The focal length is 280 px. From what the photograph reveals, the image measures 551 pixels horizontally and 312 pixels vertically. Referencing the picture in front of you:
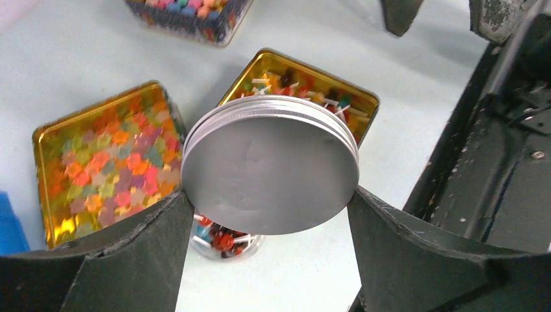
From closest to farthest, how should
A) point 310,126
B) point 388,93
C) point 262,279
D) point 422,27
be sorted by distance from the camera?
1. point 310,126
2. point 262,279
3. point 388,93
4. point 422,27

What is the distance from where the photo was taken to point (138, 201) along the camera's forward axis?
35.0 centimetres

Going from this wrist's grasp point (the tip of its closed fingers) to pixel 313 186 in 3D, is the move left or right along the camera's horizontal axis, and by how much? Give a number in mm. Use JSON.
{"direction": "right", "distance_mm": 19}

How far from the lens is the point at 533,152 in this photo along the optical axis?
1.119ft

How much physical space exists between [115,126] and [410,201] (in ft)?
1.327

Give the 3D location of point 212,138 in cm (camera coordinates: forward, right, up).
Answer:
(10.9, -2.5, 0.7)

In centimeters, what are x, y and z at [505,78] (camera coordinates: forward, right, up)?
(38.4, 31.7, 10.9)

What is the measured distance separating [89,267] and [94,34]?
1.774 ft

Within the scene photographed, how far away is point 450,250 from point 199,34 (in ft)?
1.481

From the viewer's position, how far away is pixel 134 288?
8.1 cm

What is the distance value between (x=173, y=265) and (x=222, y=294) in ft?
0.772

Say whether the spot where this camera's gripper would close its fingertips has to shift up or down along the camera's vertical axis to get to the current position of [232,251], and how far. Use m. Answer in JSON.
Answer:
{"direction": "down", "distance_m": 0.086}

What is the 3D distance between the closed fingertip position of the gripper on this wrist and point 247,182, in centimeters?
2.7

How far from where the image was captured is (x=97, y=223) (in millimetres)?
343

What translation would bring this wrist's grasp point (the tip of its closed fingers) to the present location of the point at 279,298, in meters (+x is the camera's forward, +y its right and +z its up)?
(0.161, 0.005, -0.141)

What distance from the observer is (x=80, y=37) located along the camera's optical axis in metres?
0.467

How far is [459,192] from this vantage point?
336 millimetres

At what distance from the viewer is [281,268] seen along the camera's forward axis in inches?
12.66

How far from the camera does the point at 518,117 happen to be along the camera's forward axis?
35.6 cm

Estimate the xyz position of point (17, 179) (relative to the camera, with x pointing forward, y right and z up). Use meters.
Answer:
(0.380, -0.358, -0.032)

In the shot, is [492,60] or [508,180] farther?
[492,60]

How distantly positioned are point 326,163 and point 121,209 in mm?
322

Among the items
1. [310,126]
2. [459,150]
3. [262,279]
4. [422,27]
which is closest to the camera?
[310,126]

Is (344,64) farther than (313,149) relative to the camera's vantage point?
Yes

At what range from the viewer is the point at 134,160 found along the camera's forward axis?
0.368 metres

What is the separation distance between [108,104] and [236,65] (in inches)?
7.30

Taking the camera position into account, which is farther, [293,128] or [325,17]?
[325,17]
